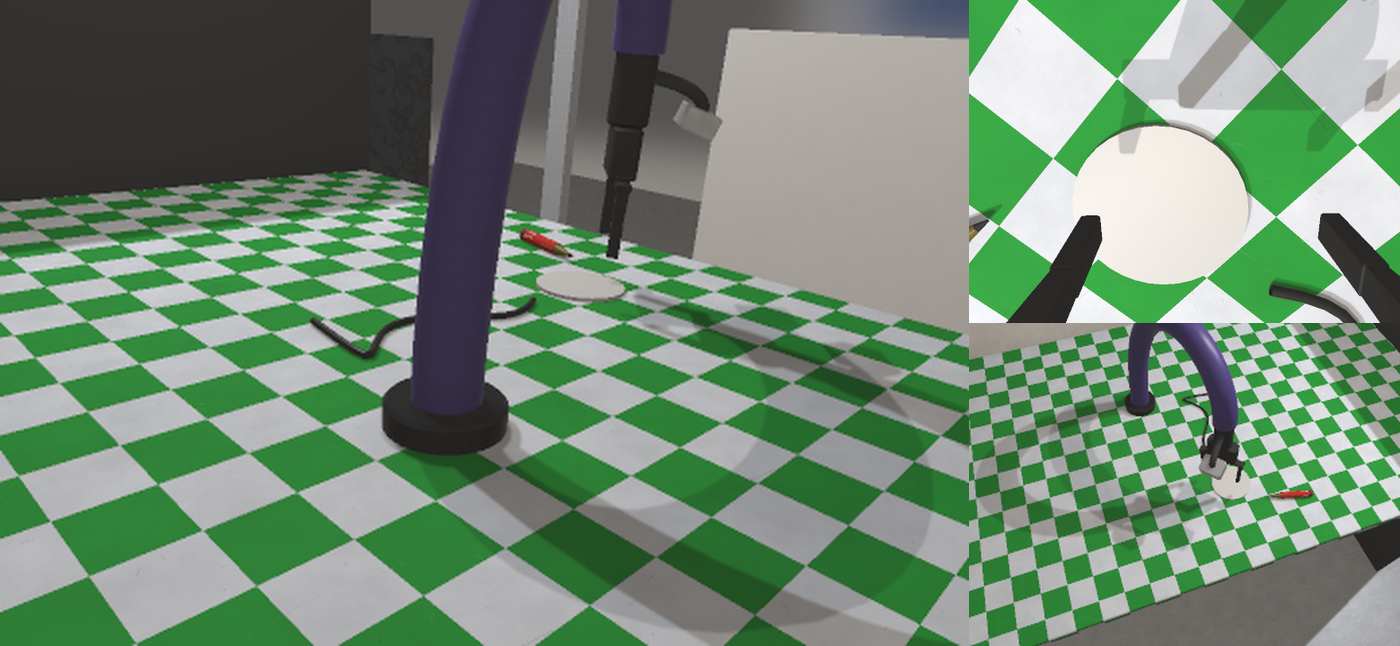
Operator: What is the distance between the camera and the coaster at pixel column 1162, row 203 in meters?
Robot: 0.195m
Operator: How far is pixel column 1283, row 171 from where the picture was taken in meters?
Robot: 0.190m
Operator: Give me the range from the camera to pixel column 1298, row 302. [meters]
Robot: 0.212m
